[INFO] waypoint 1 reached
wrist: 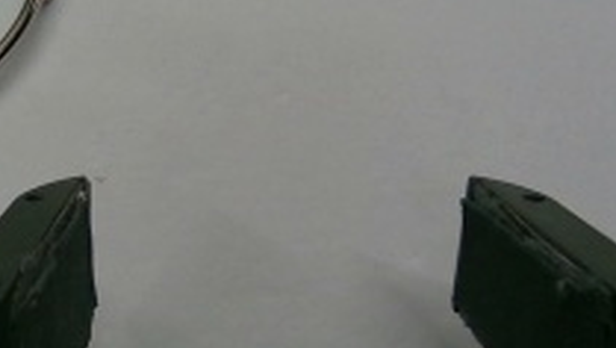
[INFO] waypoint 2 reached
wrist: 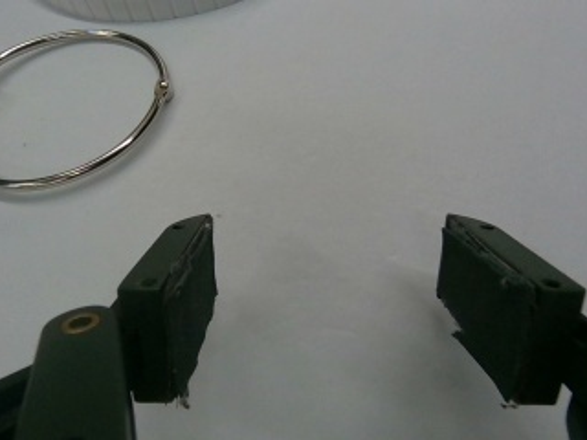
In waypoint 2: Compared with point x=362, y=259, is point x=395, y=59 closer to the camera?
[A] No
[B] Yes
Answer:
[A] No
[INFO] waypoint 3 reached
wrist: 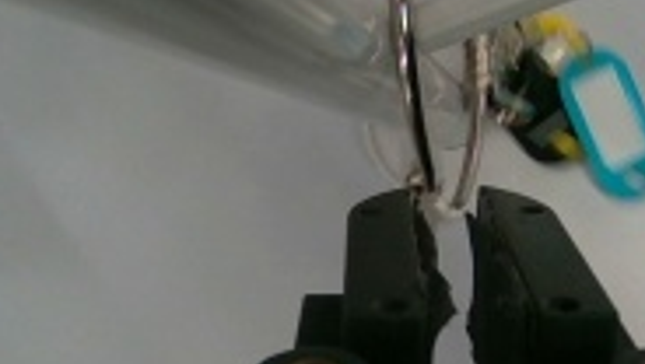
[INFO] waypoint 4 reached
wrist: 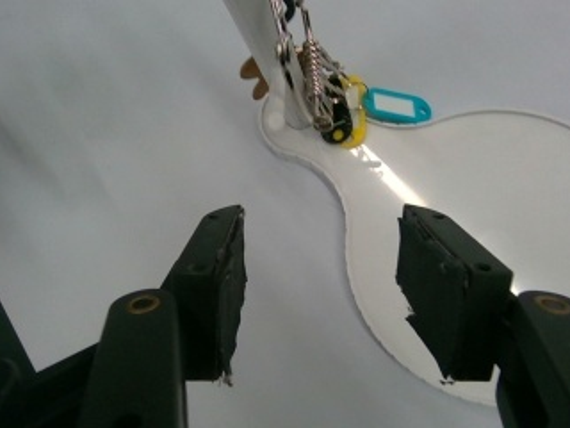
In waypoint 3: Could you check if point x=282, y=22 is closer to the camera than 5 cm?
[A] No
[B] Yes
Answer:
[A] No
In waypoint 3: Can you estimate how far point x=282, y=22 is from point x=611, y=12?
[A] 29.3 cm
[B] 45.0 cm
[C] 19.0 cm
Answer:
[C] 19.0 cm
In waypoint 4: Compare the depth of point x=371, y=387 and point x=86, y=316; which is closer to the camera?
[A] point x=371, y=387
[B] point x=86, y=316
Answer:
[A] point x=371, y=387
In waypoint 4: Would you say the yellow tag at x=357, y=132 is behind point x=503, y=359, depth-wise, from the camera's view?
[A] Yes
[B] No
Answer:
[A] Yes
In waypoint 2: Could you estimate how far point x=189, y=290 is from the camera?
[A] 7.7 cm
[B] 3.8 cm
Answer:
[A] 7.7 cm
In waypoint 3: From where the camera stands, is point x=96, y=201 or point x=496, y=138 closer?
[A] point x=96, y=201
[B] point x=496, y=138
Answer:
[B] point x=496, y=138
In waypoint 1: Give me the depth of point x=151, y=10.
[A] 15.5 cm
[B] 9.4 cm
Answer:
[A] 15.5 cm
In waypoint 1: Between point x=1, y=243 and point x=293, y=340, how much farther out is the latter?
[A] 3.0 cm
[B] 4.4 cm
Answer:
[B] 4.4 cm
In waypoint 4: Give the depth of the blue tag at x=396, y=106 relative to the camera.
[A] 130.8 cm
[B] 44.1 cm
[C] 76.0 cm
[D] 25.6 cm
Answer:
[D] 25.6 cm
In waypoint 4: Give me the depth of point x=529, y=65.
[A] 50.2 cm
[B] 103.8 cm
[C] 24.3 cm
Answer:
[C] 24.3 cm
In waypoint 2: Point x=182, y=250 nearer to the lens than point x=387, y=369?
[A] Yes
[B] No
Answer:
[A] Yes
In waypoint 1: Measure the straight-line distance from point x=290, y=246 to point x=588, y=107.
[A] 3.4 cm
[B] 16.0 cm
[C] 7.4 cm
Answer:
[C] 7.4 cm
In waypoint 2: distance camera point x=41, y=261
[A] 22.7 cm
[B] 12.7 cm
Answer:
[B] 12.7 cm
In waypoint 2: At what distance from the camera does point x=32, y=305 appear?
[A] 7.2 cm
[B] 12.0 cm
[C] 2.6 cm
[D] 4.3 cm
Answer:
[B] 12.0 cm
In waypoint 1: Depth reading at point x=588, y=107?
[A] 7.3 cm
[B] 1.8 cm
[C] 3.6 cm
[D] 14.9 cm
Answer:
[D] 14.9 cm
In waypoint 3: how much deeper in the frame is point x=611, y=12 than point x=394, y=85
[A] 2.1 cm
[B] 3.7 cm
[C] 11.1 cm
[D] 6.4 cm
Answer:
[C] 11.1 cm
